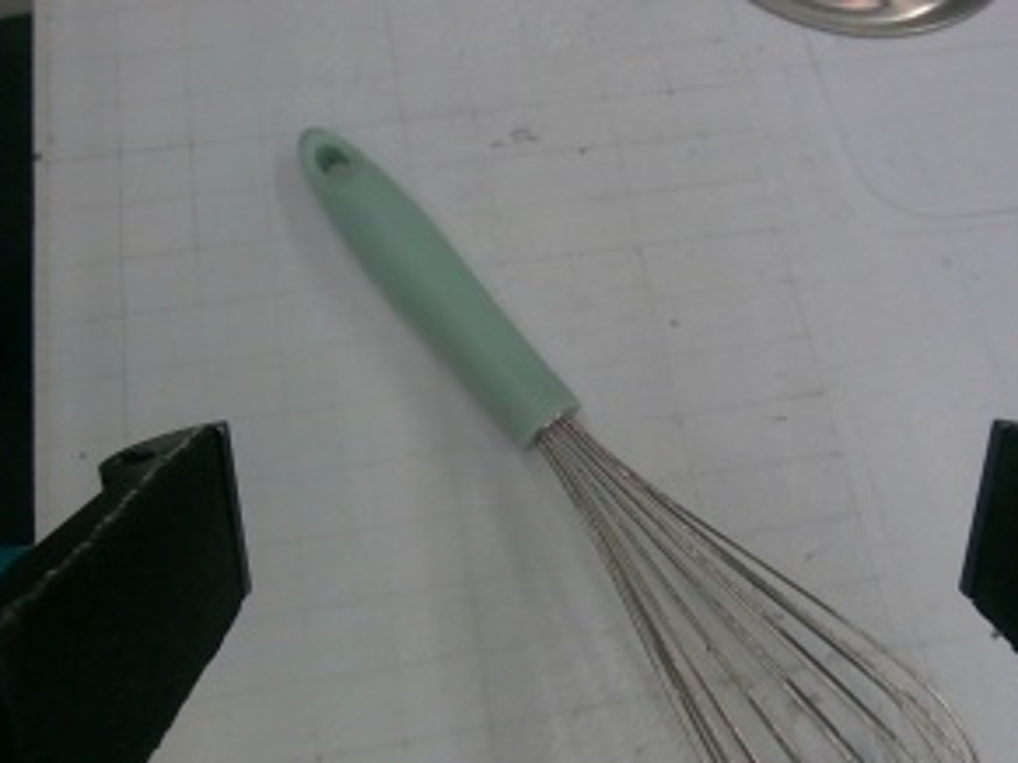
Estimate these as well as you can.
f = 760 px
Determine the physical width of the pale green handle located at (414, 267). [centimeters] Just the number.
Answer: 2
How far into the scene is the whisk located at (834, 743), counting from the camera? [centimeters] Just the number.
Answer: 21
